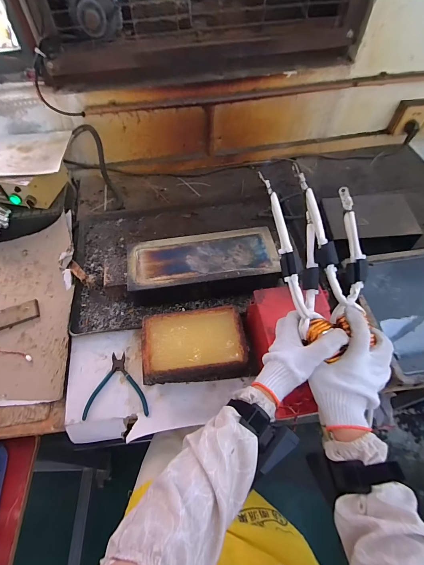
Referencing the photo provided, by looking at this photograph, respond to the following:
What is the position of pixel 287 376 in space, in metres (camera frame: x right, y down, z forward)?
(0.103, 0.133, 0.392)

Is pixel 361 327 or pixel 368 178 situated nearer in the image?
pixel 361 327

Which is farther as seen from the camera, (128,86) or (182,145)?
(182,145)

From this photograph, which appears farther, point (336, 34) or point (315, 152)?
point (315, 152)

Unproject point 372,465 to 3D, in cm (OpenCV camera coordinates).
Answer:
(19.0, 21.9, 33.1)

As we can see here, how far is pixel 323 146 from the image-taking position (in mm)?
1057

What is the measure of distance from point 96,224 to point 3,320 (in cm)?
36.4

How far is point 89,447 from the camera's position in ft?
3.39

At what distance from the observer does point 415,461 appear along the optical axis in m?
1.23

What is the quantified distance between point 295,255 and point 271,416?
224 millimetres

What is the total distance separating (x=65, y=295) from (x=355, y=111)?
1044 millimetres

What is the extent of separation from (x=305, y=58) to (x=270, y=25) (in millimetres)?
147

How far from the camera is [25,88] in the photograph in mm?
855

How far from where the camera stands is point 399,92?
985mm

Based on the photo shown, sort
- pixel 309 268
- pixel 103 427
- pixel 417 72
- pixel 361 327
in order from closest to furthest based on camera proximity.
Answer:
1. pixel 361 327
2. pixel 309 268
3. pixel 103 427
4. pixel 417 72

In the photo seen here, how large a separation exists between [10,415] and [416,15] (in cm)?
136.6

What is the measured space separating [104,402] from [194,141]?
86.2cm

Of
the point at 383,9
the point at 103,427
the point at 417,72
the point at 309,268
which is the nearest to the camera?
the point at 309,268

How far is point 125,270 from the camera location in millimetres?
662

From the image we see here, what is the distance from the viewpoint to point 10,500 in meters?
0.51

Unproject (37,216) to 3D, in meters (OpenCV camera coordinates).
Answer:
(-0.506, -0.184, 0.826)

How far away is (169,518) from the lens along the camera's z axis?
0.25 metres

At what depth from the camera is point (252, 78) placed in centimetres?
88.3
